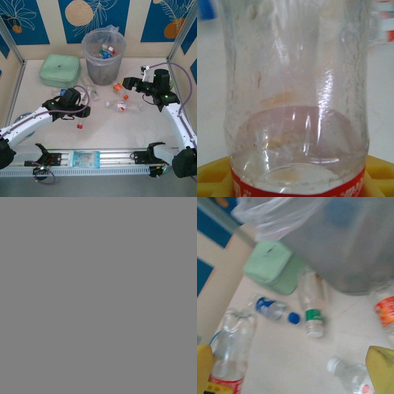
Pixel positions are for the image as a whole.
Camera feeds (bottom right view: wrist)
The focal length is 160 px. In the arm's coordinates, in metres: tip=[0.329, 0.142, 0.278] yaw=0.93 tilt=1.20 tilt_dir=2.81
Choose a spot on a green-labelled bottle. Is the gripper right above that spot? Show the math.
Green-labelled bottle: pixel (313, 308)
Going straight down, the gripper lands at: (389, 390)
Offset right in the image ≈ -0.100 m
Offset up in the image ≈ 0.174 m
Image right, in the arm's axes = (cos(yaw), sin(yaw)) = (cos(0.93), sin(0.93)) = (0.598, 0.802)
Image up, in the arm's axes = (-sin(yaw), cos(yaw)) = (-0.802, 0.598)
Move = offset right × image right + offset up × image up = -0.100 × (0.598, 0.802) + 0.174 × (-0.802, 0.598) = (-0.199, 0.024) m
Goal = tip + move = (0.329, 0.142) + (-0.199, 0.024) = (0.130, 0.166) m
Distance to move = √((-0.199)² + 0.024²) = 0.200 m
Lined up (within 0.02 m)? 0.200 ≥ 0.02, so no
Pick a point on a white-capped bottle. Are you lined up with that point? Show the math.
White-capped bottle: pixel (349, 371)
Going straight down, the gripper lands at: (389, 390)
Offset right in the image ≈ -0.050 m
Offset up in the image ≈ 0.030 m
Image right, in the arm's axes = (cos(yaw), sin(yaw)) = (cos(0.93), sin(0.93)) = (0.598, 0.802)
Image up, in the arm's axes = (-sin(yaw), cos(yaw)) = (-0.802, 0.598)
Move = offset right × image right + offset up × image up = -0.050 × (0.598, 0.802) + 0.030 × (-0.802, 0.598) = (-0.054, -0.022) m
Goal = tip + move = (0.329, 0.142) + (-0.054, -0.022) = (0.275, 0.120) m
Distance to move = √((-0.054)² + (-0.022)²) = 0.058 m
Lined up (within 0.02 m)? 0.058 ≥ 0.02, so no
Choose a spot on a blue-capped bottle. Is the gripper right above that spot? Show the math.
Blue-capped bottle: pixel (274, 309)
Going straight down, the gripper lands at: (389, 390)
Offset right in the image ≈ -0.230 m
Offset up in the image ≈ 0.216 m
Image right, in the arm's axes = (cos(yaw), sin(yaw)) = (cos(0.93), sin(0.93)) = (0.598, 0.802)
Image up, in the arm's axes = (-sin(yaw), cos(yaw)) = (-0.802, 0.598)
Move = offset right × image right + offset up × image up = -0.230 × (0.598, 0.802) + 0.216 × (-0.802, 0.598) = (-0.311, -0.055) m
Goal = tip + move = (0.329, 0.142) + (-0.311, -0.055) = (0.018, 0.087) m
Distance to move = √((-0.311)² + (-0.055)²) = 0.316 m
Lined up (within 0.02 m)? 0.316 ≥ 0.02, so no
